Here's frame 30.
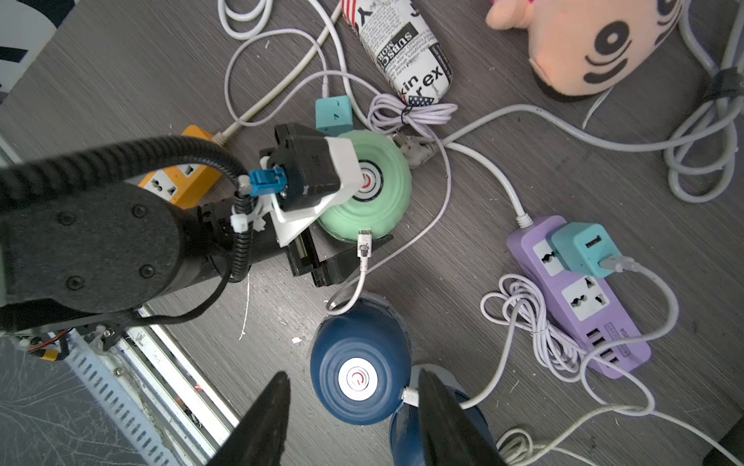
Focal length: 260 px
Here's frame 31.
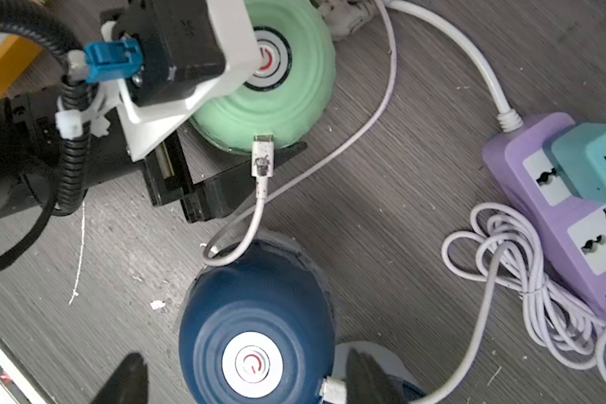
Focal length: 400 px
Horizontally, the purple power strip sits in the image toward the right.
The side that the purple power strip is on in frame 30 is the right.
